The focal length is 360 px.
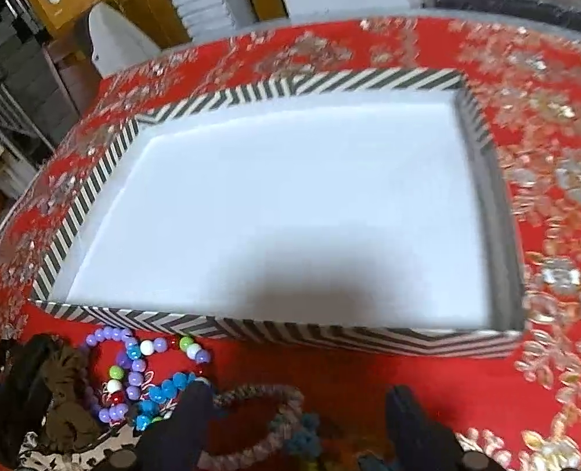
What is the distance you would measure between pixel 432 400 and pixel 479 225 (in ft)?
0.361

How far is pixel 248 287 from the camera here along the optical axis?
0.703 feet

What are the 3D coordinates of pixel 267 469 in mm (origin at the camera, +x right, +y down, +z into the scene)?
(-10, 101, 130)

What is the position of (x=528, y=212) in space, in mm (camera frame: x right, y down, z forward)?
(155, -22, 197)

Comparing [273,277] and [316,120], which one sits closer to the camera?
[273,277]

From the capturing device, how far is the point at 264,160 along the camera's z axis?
28.7cm

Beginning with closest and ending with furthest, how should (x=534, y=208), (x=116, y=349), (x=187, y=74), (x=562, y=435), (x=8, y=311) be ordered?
(x=562, y=435) < (x=534, y=208) < (x=116, y=349) < (x=8, y=311) < (x=187, y=74)

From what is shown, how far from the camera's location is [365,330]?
144 mm

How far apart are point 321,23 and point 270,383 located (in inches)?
19.50

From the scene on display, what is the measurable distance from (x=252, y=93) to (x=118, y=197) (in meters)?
0.163

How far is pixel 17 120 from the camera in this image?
1.752m

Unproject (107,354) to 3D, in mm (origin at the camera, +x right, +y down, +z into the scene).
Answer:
(-131, 79, 217)

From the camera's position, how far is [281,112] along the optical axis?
0.322 meters

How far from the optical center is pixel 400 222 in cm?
21.4

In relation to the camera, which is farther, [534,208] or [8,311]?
[8,311]

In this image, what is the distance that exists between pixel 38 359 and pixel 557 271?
0.355 metres

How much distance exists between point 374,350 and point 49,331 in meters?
0.269

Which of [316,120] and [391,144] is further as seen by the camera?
[316,120]

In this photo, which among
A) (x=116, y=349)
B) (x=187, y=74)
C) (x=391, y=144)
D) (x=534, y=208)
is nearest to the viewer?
(x=534, y=208)

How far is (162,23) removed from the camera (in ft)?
3.384

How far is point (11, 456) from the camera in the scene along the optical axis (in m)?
0.157

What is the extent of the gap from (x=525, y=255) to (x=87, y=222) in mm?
348

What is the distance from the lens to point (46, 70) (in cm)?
224.9
